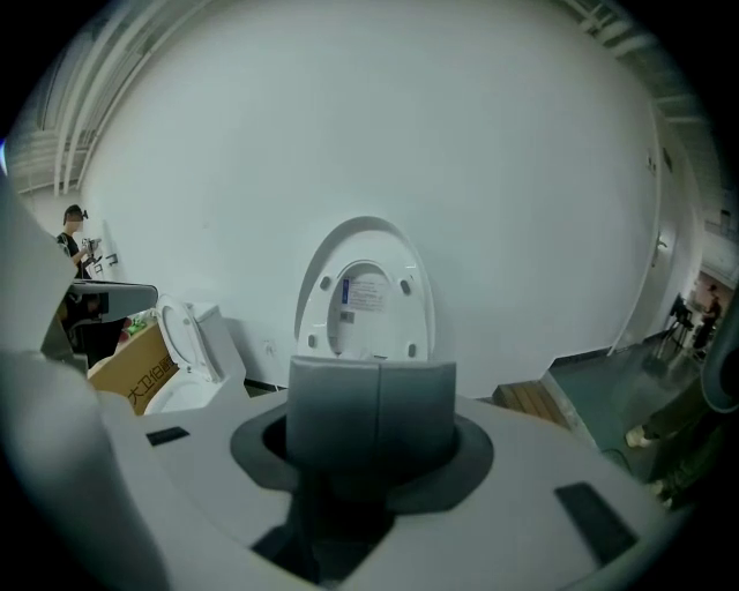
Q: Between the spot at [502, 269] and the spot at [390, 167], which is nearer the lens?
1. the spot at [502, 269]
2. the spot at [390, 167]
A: 2. the spot at [390, 167]
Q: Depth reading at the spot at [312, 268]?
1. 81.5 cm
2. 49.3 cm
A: 2. 49.3 cm
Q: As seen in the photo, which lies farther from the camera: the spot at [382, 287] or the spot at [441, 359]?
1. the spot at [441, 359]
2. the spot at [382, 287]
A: 1. the spot at [441, 359]
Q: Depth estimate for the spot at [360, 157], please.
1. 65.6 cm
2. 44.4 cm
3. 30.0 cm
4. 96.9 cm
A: 2. 44.4 cm
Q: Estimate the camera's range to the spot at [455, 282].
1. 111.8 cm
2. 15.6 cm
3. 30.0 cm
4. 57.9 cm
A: 4. 57.9 cm
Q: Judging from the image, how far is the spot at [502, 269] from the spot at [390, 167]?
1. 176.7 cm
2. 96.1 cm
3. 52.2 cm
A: 3. 52.2 cm
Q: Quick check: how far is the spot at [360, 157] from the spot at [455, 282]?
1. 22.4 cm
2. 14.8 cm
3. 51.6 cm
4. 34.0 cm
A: 3. 51.6 cm
